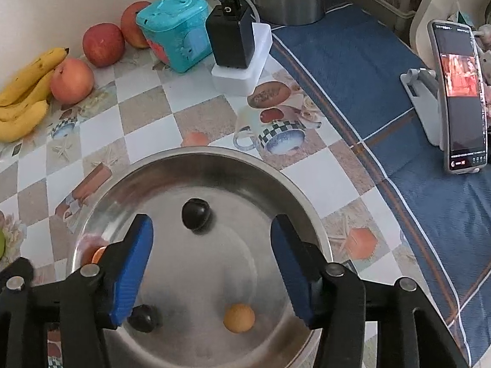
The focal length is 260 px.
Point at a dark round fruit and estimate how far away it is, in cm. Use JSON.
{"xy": [195, 211], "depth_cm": 22.6}
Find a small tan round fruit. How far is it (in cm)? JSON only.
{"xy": [240, 318], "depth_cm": 17.3}
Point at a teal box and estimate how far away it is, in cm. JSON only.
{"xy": [171, 24], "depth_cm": 28.3}
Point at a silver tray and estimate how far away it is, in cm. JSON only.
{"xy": [190, 363], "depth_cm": 17.6}
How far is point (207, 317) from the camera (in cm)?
19.7
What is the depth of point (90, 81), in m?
0.37
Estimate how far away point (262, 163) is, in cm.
22.3
